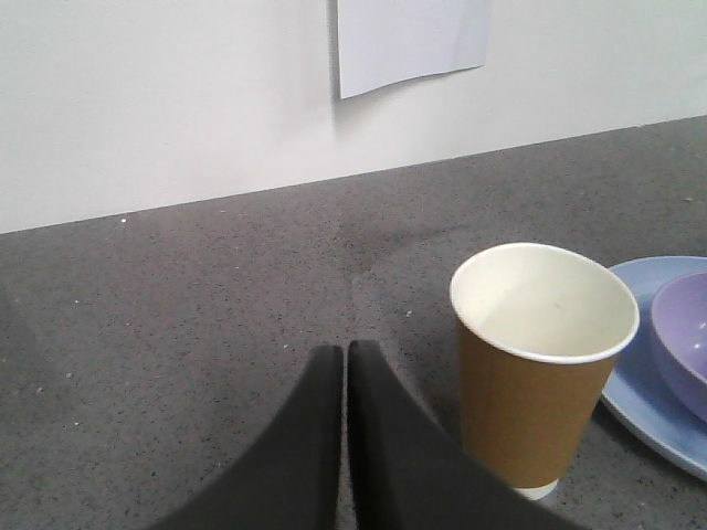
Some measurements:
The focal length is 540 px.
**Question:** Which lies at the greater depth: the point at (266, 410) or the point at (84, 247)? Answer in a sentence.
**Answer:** Ranking the point at (266, 410) and the point at (84, 247) by depth, the farther comes out as the point at (84, 247).

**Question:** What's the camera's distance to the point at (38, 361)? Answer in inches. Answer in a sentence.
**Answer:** Seen from the camera, the point at (38, 361) lies at a depth of 16.8 inches.

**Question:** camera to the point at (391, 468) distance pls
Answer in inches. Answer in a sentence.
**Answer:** From where the picture was taken, the point at (391, 468) is about 2.8 inches away.

